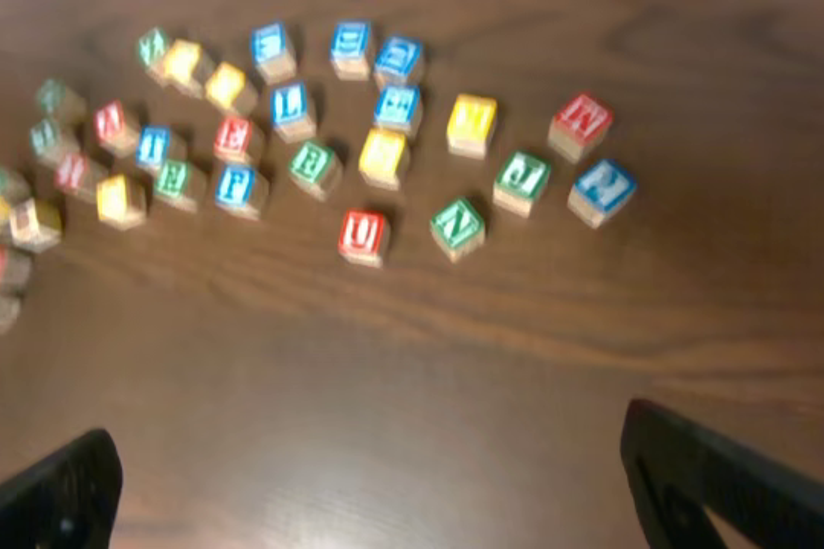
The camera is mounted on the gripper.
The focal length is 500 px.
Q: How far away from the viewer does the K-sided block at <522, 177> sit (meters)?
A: 0.349 m
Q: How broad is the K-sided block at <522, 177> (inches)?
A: 1.3 in
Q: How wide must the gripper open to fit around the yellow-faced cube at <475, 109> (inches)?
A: 1.3 in
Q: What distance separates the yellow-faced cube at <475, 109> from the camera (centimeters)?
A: 37.1 cm
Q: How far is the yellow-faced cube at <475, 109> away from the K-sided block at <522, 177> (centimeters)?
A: 6.6 cm
